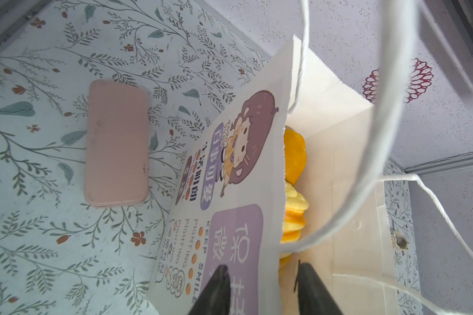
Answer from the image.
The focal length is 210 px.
Camera-to-pink case at (116, 166) range? Write numbers in words.
=> Twenty-seven centimetres
What is the longest measurement of the pink case at (116, 166)? Write numbers in words.
=> Sixteen centimetres
What distance separates the paper bag at (223, 227) from the camera? Write numbers in words.
=> Fifteen centimetres
